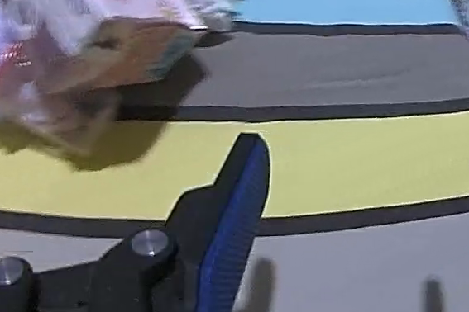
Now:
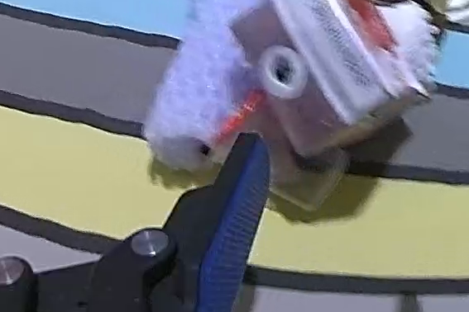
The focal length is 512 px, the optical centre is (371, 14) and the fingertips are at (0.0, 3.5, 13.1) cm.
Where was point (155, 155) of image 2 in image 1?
out of view
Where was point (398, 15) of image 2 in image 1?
out of view
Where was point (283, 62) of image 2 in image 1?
[21, 7]
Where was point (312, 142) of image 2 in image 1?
[53, 81]
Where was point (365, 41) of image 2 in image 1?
out of view
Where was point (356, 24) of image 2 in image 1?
out of view
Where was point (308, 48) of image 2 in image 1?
out of view
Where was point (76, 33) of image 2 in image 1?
out of view
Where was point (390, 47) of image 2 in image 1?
out of view
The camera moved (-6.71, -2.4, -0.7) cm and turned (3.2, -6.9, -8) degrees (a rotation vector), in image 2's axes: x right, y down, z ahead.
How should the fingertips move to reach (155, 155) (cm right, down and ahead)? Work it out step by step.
Match in image 1: out of view, so can't triangulate
Estimated depth ~ 16.8 cm
Right of the camera ~ -7.8 cm
Down from the camera ~ 5.1 cm
Offset = (right, down, depth) - fingertips = (-7.8, 5.1, 16.8) - (0.0, 3.5, 13.1) = (-7.8, 1.6, 3.7) cm
Would closing now pinch that exact spot? no
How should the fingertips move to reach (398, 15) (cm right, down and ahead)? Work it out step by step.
Match in image 1: out of view, so can't triangulate
Estimated depth ~ 22.7 cm
Right of the camera = (x - centre x) * depth / focal length = (398 - 371) * 22.7 / 512 = 1.2 cm
Down from the camera = (y - centre y) * depth / focal length = (15 - 14) * 22.7 / 512 = 0.0 cm
Offset = (right, down, depth) - fingertips = (1.2, 0.0, 22.7) - (0.0, 3.5, 13.1) = (1.2, -3.5, 9.6) cm
Would closing now pinch that exact spot? no
